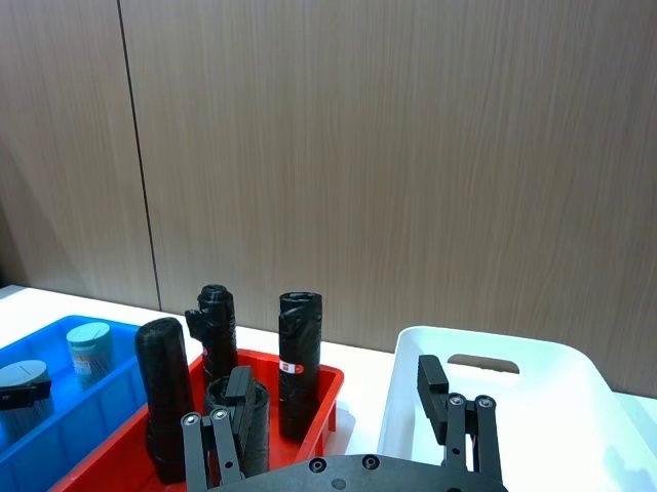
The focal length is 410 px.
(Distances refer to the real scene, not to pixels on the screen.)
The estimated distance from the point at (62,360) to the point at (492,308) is 60.9 centimetres.
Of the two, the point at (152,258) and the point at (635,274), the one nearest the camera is the point at (635,274).
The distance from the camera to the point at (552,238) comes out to 50.1 centimetres.
